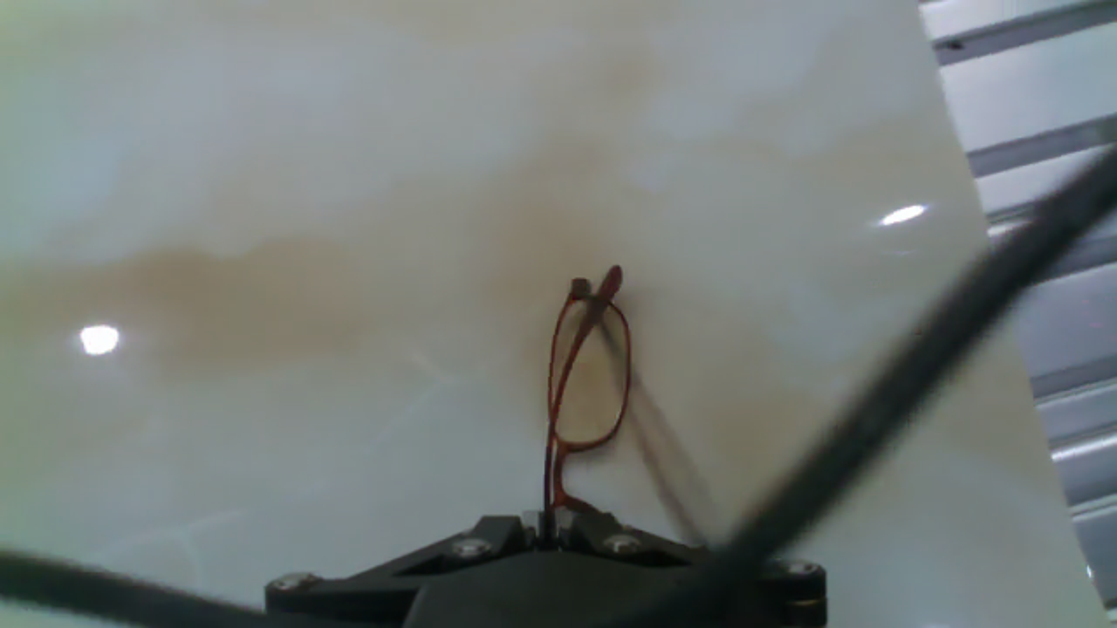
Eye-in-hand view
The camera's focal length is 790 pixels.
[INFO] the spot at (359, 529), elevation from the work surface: 0.00 meters
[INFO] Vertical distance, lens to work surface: 0.28 meters
